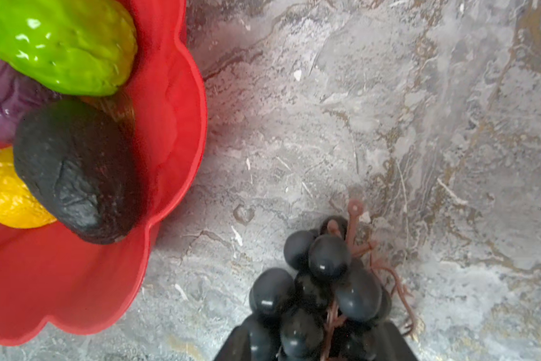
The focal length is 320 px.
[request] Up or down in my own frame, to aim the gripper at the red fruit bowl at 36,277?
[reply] The gripper should go down.
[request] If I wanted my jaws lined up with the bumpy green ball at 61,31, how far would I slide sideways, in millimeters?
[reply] Just about 132 mm to the left.
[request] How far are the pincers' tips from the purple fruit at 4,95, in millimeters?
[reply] My estimate: 239 mm.
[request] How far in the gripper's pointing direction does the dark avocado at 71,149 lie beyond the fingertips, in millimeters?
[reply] Something like 106 mm.
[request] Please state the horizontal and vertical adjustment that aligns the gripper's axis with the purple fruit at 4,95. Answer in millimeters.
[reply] Shift 191 mm to the left and 29 mm up.
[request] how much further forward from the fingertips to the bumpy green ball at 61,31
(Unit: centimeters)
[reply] Approx. 12.6 cm.
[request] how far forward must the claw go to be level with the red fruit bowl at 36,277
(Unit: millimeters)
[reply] 97 mm along the approach axis.
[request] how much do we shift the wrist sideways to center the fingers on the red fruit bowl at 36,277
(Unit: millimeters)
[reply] Approximately 178 mm to the left.
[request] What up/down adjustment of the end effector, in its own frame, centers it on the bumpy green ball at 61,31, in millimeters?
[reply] It's 67 mm up in the gripper's frame.
